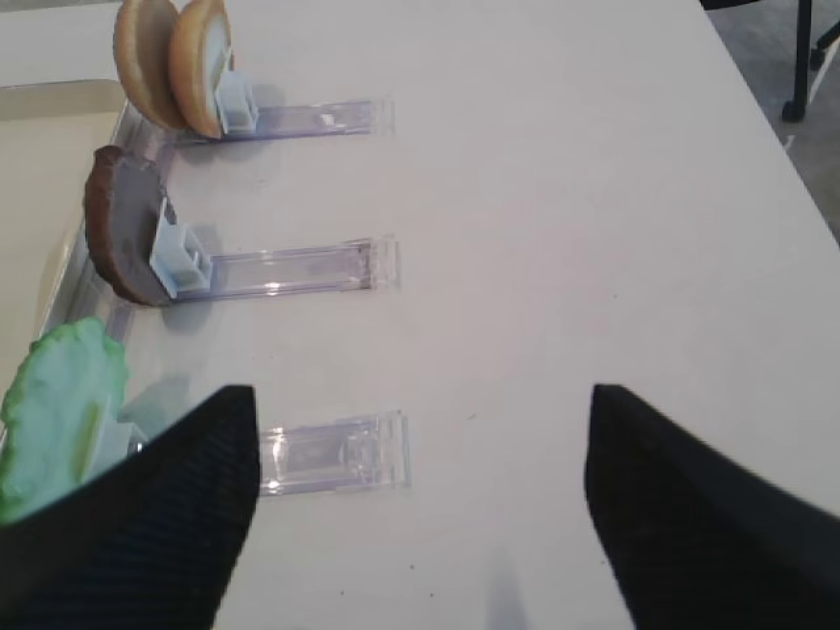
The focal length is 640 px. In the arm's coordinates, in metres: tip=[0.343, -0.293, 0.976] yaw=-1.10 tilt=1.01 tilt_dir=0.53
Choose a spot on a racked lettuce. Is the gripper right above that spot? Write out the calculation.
Racked lettuce: at (61, 406)
Going straight down, the gripper lands at: (453, 620)
Gap right in the image: about -0.156 m
Gap up in the image: about 0.067 m
Image right, in the arm's axes = (cos(yaw), sin(yaw)) = (cos(-1.10), sin(-1.10)) = (0.454, -0.891)
Image up, in the arm's axes = (-sin(yaw), cos(yaw)) = (0.891, 0.454)
Move = gap right * image right + gap up * image up = -0.156 * (0.454, -0.891) + 0.067 * (0.891, 0.454) = (-0.011, 0.169) m
Target = tip + move = (0.343, -0.293) + (-0.011, 0.169) = (0.332, -0.124) m
Length of the move = sqrt((-0.011)^2 + 0.169^2) = 0.169 m
Lined up (within 0.02 m)? 0.169 >= 0.02, so no
